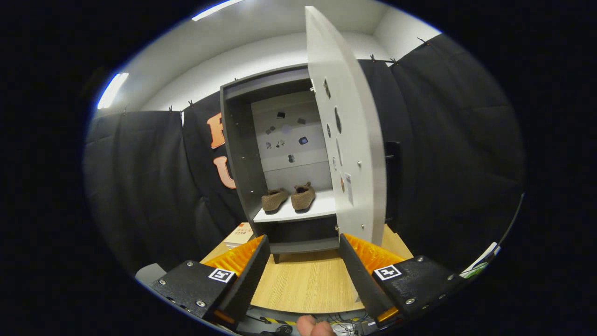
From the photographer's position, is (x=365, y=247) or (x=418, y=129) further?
(x=418, y=129)

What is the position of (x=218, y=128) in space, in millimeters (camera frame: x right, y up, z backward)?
(-612, 382, -940)

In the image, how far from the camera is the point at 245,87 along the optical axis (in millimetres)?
500

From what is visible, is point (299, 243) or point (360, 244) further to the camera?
point (299, 243)

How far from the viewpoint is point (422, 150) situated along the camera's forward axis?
0.791 m

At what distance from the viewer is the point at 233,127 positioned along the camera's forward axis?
0.534 m

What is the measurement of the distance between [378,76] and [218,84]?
1.316 m

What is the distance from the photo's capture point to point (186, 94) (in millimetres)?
995

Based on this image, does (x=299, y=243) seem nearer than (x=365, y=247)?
No

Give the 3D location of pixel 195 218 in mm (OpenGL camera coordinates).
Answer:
(-858, -403, -952)

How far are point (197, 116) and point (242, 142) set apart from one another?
0.824 m

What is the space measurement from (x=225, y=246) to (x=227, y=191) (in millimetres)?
452

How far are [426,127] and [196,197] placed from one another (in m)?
1.798

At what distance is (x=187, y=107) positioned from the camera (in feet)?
3.207

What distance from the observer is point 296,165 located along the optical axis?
2.576ft

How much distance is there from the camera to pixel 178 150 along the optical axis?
0.950 m

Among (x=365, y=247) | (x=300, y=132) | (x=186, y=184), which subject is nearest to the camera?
(x=365, y=247)

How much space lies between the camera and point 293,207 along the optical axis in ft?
1.878

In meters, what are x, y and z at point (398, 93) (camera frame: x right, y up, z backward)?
(0.702, 0.676, -0.800)

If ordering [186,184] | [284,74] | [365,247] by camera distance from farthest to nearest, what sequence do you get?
[186,184] > [284,74] > [365,247]

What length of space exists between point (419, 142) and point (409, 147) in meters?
0.086

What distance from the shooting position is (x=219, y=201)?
1.041m

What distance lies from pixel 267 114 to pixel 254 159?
295 mm
